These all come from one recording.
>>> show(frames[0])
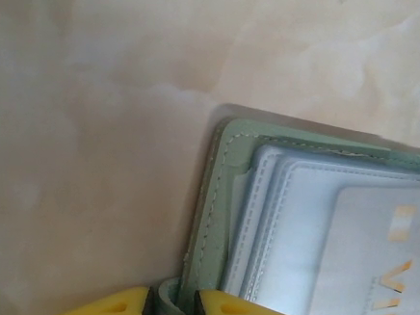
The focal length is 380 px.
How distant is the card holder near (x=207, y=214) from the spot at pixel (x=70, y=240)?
0.032 m.
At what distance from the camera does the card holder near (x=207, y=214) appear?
0.091 m.
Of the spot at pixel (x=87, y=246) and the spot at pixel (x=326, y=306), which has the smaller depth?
The spot at pixel (x=87, y=246).
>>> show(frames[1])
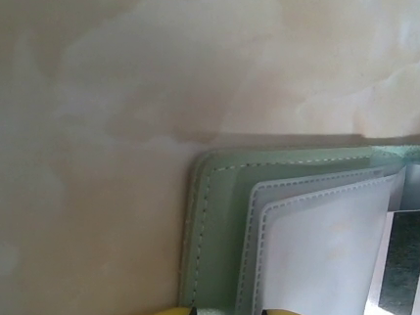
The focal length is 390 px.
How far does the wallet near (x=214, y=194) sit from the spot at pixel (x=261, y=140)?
0.018 m.
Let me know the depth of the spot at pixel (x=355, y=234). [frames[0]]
0.110 m.
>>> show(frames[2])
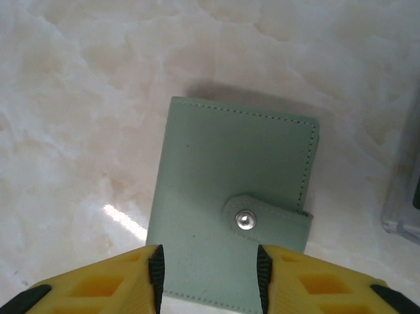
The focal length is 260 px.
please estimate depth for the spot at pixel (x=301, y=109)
0.134 m.
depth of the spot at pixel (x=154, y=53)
0.148 m.
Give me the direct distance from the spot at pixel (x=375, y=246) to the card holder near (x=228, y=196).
0.080 m.
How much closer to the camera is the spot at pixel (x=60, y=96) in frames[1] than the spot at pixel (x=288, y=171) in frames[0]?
0.028 m.
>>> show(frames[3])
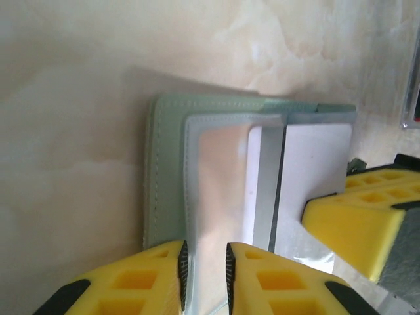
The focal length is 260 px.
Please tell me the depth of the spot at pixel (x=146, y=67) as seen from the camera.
0.077 m.
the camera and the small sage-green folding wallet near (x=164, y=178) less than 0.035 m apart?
No.
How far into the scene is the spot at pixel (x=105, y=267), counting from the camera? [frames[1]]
0.079 m.
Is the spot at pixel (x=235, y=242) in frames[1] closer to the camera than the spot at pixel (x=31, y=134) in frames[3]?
No.
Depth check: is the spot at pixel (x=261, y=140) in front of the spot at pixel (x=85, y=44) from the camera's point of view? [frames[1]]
No.
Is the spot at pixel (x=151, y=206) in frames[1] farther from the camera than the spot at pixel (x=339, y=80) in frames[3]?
No.
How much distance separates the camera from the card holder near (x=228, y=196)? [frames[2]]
0.127 m.
